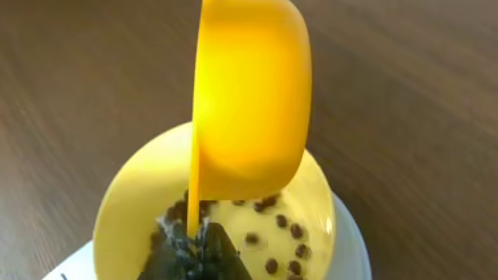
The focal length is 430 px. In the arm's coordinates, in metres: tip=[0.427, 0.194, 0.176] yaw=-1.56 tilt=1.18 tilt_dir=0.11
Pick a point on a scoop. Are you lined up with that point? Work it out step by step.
Scoop: at (252, 100)
Going straight down, the gripper lands: below the picture
Offset right in the picture ≈ 0.016 m
Offset up in the picture ≈ 0.025 m
Picture right, in the arm's axes = (cos(yaw), sin(yaw)) = (cos(-1.56), sin(-1.56)) = (0.011, -1.000)
Picture up, in the arm's axes = (-sin(yaw), cos(yaw)) = (1.000, 0.011)
Move = offset right * picture right + offset up * picture up = 0.016 * (0.011, -1.000) + 0.025 * (1.000, 0.011) = (0.025, -0.016) m
Goal = tip + move = (0.427, 0.194) + (0.025, -0.016) = (0.452, 0.178) m
Length of the move = sqrt(0.025^2 + (-0.016)^2) = 0.030 m
Lined up (within 0.02 m)? 0.030 >= 0.02, so no
